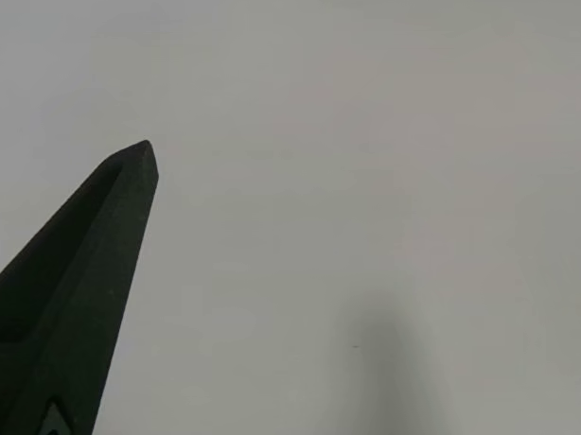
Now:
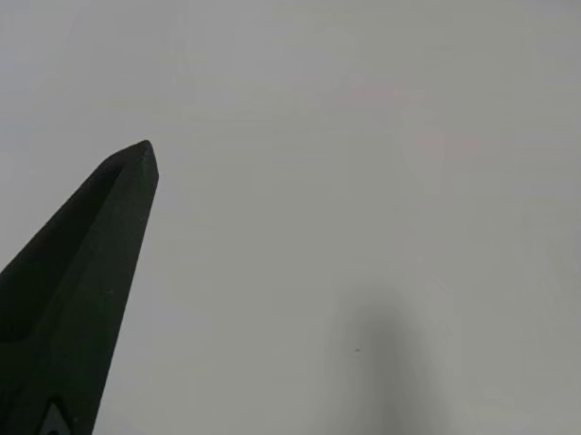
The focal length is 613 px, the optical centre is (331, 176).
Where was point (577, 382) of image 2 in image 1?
[574, 382]
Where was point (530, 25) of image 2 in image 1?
[529, 27]
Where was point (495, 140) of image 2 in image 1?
[493, 141]
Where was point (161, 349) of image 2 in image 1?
[161, 349]
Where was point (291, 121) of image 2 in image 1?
[291, 123]
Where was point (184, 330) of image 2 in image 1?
[183, 330]
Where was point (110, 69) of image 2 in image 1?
[110, 71]
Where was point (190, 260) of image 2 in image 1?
[190, 261]
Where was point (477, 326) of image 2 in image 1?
[475, 326]
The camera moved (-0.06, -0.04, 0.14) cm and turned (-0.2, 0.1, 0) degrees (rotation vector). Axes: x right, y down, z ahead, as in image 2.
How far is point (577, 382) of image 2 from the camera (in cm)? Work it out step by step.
In image 1: (574, 382)
Lens distortion: small
Corrected for the turn = (574, 382) rotated by (0.2, -0.1, 0) degrees = (572, 379)
Disparity in x = 572 − 577 = -5 px, too small to triangulate
Depth ≈ 18.4 cm
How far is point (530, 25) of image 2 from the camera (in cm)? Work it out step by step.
In image 1: (529, 27)
Lens distortion: small
Corrected for the turn = (529, 27) rotated by (0.2, -0.1, 0) degrees = (528, 25)
Disparity in x = 528 − 530 = -2 px, too small to triangulate
Depth ≈ 32.5 cm
